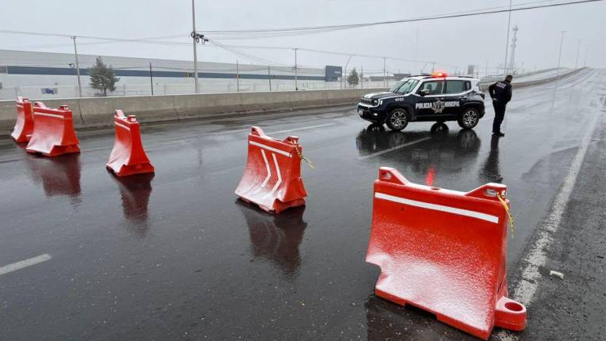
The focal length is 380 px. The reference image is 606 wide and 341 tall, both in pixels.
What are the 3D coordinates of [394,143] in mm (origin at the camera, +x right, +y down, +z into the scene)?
(2456, -719, 10034)

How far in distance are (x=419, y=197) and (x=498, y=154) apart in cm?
658

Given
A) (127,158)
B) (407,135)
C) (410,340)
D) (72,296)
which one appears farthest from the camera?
(407,135)

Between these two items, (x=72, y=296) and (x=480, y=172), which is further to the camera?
(x=480, y=172)

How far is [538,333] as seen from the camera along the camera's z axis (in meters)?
2.77

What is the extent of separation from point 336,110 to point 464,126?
7997mm

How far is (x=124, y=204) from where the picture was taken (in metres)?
5.50

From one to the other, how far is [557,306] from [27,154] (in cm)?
1011

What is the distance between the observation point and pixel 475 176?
6.81m

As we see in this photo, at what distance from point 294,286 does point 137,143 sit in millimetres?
4782

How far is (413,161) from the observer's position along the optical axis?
26.3 ft

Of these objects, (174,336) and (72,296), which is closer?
(174,336)

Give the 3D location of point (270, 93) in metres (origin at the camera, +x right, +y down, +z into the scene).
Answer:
(-1.58, -3.85, 18.97)

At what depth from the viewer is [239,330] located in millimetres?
2860

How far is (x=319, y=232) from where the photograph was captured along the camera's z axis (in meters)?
4.55

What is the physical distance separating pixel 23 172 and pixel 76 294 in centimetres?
511

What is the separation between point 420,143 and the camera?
10.1m

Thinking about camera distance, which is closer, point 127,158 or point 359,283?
point 359,283

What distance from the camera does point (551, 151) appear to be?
8849 millimetres

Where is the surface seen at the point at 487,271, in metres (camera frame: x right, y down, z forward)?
(1.42, 0.77, 2.91)

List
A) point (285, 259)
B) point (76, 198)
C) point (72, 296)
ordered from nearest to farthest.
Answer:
point (72, 296), point (285, 259), point (76, 198)

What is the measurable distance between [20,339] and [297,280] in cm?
206

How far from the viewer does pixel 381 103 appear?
38.5ft
